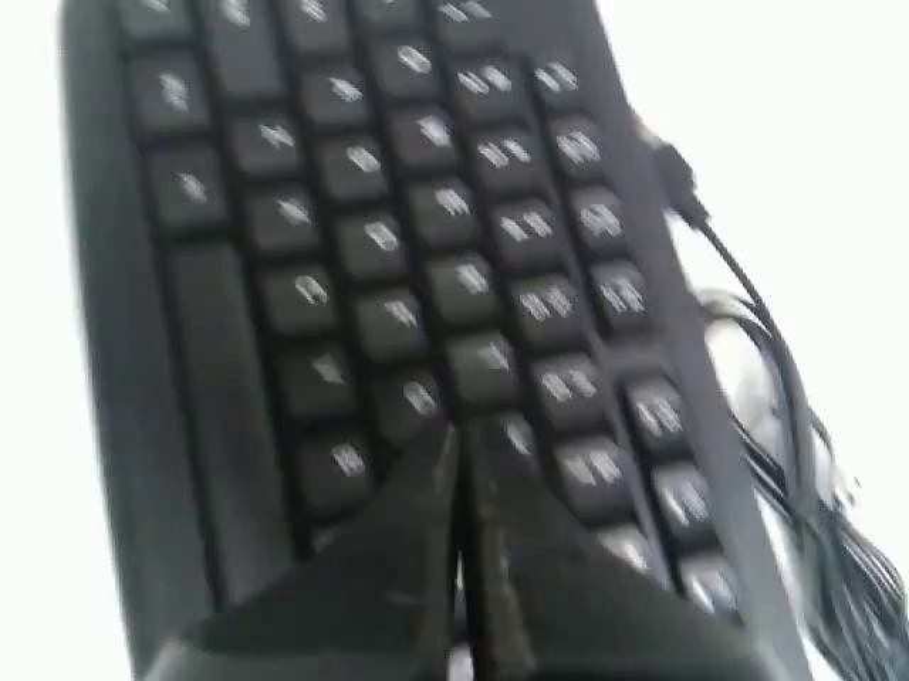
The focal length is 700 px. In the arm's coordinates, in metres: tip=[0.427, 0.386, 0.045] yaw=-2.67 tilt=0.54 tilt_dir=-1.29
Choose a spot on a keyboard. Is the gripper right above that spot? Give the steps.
Keyboard: pixel (371, 219)
Where the gripper would land: (438, 492)
Gap right in the image ≈ -0.017 m
Gap up in the image ≈ 0.063 m
Image right, in the arm's axes = (cos(yaw), sin(yaw)) = (cos(-2.67), sin(-2.67)) = (-0.891, -0.454)
Image up, in the arm's axes = (-sin(yaw), cos(yaw)) = (0.454, -0.891)
Move = gap right · image right + gap up · image up = -0.017 · (-0.891, -0.454) + 0.063 · (0.454, -0.891) = (0.044, -0.048) m
Target = tip + move = (0.427, 0.386) + (0.044, -0.048) = (0.471, 0.338) m
Length of the move = √(0.044² + (-0.048)²) = 0.065 m
Lined up (within 0.02 m)? 0.065 ≥ 0.02, so no
